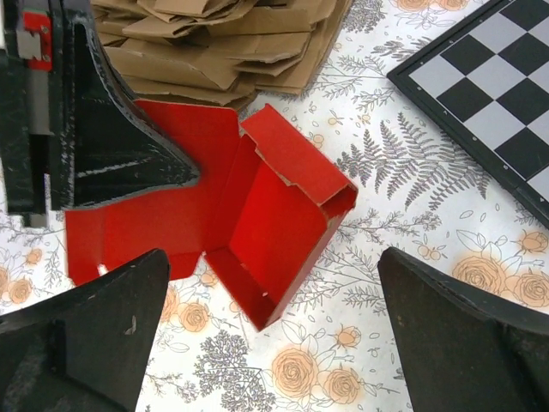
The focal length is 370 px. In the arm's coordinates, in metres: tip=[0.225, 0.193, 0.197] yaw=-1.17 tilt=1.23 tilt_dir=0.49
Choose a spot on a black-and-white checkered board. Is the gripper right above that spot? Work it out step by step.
Black-and-white checkered board: at (521, 81)
Going straight down, the gripper lands at: (330, 303)
Offset right in the picture ≈ 0.182 m
Offset up in the picture ≈ 0.187 m
Picture right, in the arm's axes = (cos(yaw), sin(yaw)) = (cos(-1.17), sin(-1.17)) = (0.390, -0.921)
Picture up, in the arm's axes = (-sin(yaw), cos(yaw)) = (0.921, 0.390)
Move = offset right · picture right + offset up · picture up = 0.182 · (0.390, -0.921) + 0.187 · (0.921, 0.390) = (0.243, -0.095) m
New position = tip + move = (0.225, 0.193) + (0.243, -0.095) = (0.468, 0.098) m
Length of the move = √(0.243² + (-0.095)²) = 0.261 m
Lined up (within 0.02 m)? 0.261 ≥ 0.02, so no
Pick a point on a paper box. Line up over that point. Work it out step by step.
Paper box: at (257, 216)
Going straight down, the gripper lands at: (330, 303)
Offset right in the picture ≈ -0.042 m
Offset up in the picture ≈ 0.057 m
Picture right, in the arm's axes = (cos(yaw), sin(yaw)) = (cos(-1.17), sin(-1.17)) = (0.390, -0.921)
Picture up, in the arm's axes = (-sin(yaw), cos(yaw)) = (0.921, 0.390)
Move = offset right · picture right + offset up · picture up = -0.042 · (0.390, -0.921) + 0.057 · (0.921, 0.390) = (0.036, 0.061) m
New position = tip + move = (0.225, 0.193) + (0.036, 0.061) = (0.261, 0.254) m
Length of the move = √(0.036² + 0.061²) = 0.071 m
Lined up to begin with (within 0.02 m)? 0.071 ≥ 0.02, so no
